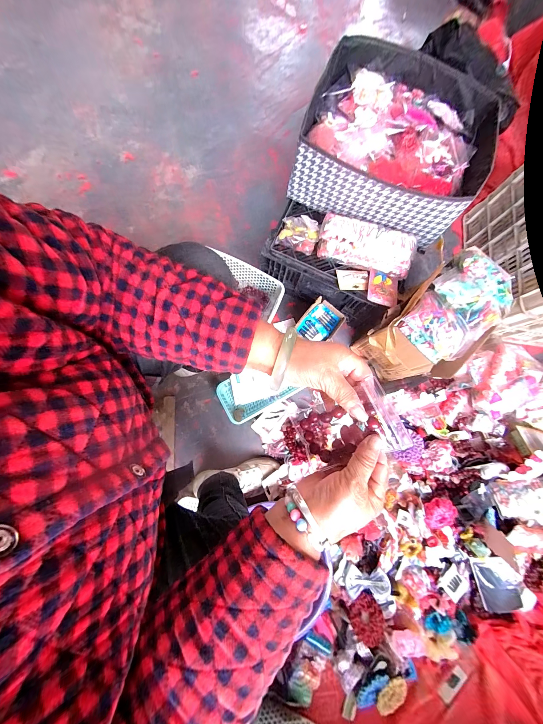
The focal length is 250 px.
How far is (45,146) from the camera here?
88.4 centimetres

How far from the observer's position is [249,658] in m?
0.195

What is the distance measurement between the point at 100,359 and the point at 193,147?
108.8cm

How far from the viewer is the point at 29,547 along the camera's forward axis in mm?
130

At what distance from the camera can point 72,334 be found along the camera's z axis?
0.198 meters

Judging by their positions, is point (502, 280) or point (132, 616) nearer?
point (132, 616)

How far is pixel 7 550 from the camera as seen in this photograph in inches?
4.76

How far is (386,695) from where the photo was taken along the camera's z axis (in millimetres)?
645

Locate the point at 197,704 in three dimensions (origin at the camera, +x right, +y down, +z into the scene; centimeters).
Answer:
(-5.5, 25.4, 18.4)

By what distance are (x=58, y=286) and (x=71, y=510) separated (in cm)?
15.7

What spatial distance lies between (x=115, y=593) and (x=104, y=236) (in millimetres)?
307

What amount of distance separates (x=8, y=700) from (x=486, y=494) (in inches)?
37.36

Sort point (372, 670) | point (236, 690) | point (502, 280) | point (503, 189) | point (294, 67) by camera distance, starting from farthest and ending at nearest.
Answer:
1. point (294, 67)
2. point (503, 189)
3. point (372, 670)
4. point (502, 280)
5. point (236, 690)

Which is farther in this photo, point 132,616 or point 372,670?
point 372,670

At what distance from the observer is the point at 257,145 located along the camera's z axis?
94.6 cm

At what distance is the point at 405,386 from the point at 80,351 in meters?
0.801

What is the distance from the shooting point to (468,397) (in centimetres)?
82.7

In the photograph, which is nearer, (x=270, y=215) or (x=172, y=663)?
(x=172, y=663)

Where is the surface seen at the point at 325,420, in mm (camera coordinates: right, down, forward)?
(64, 69, 292)

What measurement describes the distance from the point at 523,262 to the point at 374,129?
1.890 ft

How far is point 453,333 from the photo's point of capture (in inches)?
21.10

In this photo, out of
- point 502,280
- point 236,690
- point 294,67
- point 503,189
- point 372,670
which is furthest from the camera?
point 294,67

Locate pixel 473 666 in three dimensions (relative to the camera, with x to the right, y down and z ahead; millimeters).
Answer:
(574, 863, 705)
